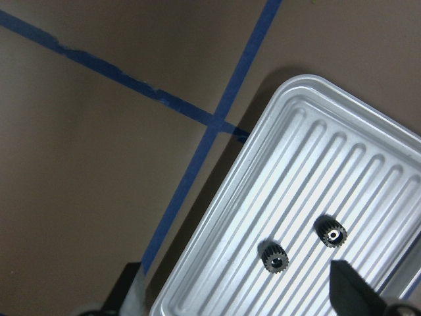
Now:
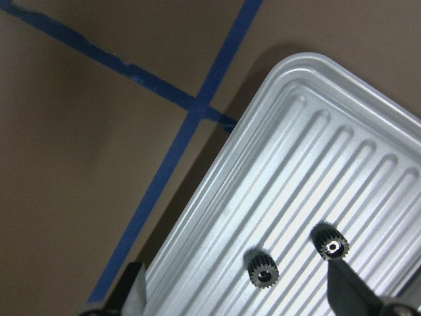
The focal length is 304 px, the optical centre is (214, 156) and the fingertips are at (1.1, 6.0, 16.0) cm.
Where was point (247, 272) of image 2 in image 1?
[261, 260]
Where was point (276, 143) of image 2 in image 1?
[282, 149]
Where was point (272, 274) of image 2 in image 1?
[283, 260]
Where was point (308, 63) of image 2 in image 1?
[307, 82]
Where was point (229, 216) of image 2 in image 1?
[245, 213]
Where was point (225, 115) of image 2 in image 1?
[238, 128]
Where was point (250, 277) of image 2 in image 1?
[264, 264]
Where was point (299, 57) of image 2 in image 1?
[299, 78]
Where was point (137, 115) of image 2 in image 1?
[164, 132]
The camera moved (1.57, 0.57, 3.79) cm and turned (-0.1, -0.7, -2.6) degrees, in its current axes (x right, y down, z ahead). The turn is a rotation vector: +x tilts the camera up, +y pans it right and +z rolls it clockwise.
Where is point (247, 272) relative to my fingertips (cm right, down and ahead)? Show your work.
In image 1: (261, 260)
Lens distortion: small
With the camera's turn undone = (261, 260) rotated by (0.1, 0.7, 2.6) degrees = (260, 262)
Disparity in x = 260 - 247 = 13 px
Pixels from centre = 260 - 214 = 46 px
Depth = (focal length * move right - pixels from centre * move ahead) / disparity = (304 * 1.57 - 46 * 3.79) / 13 = (477.28 - 174.34) / 13 = 302.94 / 13 = 23.3 cm
Right of the camera = (x - centre x) * depth / focal length = (247 - 214) * 23.3 / 304 = 2.5 cm
Down from the camera = (y - centre y) * depth / focal length = (272 - 156) * 23.3 / 304 = 8.9 cm
From the fingertips = (right, down, depth) - fingertips = (2.5, 8.9, 23.3) - (1.1, 6.0, 16.0) = (1.4, 2.9, 7.3) cm
If I closed now, would that point be between the fingertips? no
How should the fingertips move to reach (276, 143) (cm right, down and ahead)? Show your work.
In image 1: (282, 149)
Lens distortion: small
With the camera's turn undone = (282, 149) rotated by (0.1, 0.7, 2.6) degrees = (286, 152)
Disparity in x = 286 - 276 = 10 px
Pixels from centre = 286 - 214 = 72 px
Depth = (focal length * move right - pixels from centre * move ahead) / disparity = (304 * 1.57 - 72 * 3.79) / 10 = (477.28 - 272.88) / 10 = 204.4 / 10 = 20.4 cm
Right of the camera = (x - centre x) * depth / focal length = (276 - 214) * 20.4 / 304 = 4.2 cm
Down from the camera = (y - centre y) * depth / focal length = (143 - 156) * 20.4 / 304 = -0.9 cm
From the fingertips = (right, down, depth) - fingertips = (4.2, -0.9, 20.4) - (1.1, 6.0, 16.0) = (3.1, -6.9, 4.4) cm
If I closed now, would that point be between the fingertips? no
